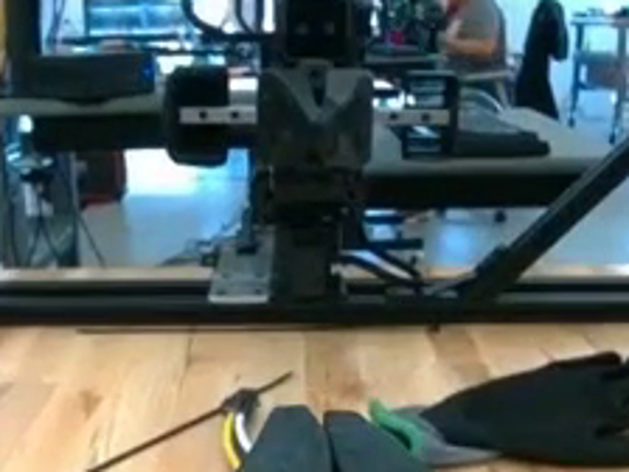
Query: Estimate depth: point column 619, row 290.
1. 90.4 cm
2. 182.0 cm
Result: 1
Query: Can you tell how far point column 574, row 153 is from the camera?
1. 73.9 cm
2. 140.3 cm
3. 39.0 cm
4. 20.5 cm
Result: 2
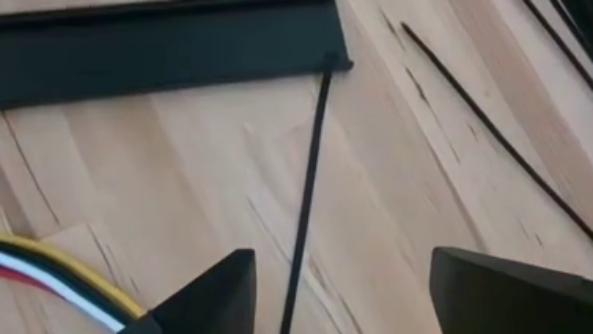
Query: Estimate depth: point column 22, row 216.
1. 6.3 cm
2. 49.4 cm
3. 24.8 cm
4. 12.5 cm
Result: 3
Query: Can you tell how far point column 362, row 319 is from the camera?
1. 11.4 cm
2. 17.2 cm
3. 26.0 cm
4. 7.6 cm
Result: 3
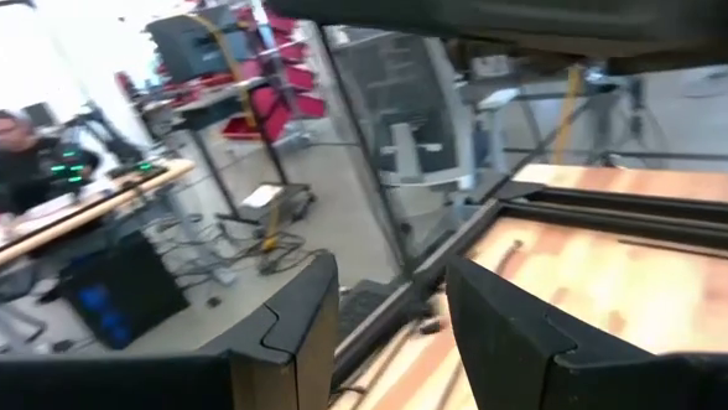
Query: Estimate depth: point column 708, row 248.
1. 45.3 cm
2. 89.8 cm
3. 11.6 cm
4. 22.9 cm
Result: 1
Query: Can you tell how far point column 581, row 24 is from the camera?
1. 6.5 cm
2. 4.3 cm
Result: 1
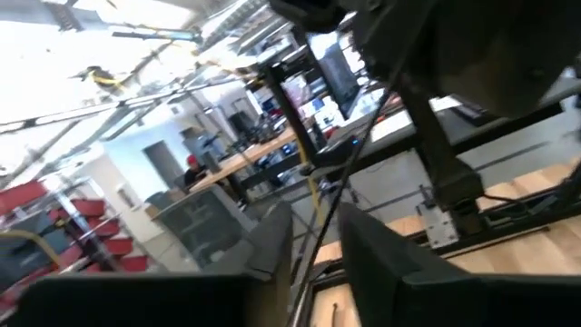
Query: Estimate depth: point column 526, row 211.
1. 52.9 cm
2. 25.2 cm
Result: 1
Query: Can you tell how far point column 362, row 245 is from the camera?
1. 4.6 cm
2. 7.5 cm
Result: 2
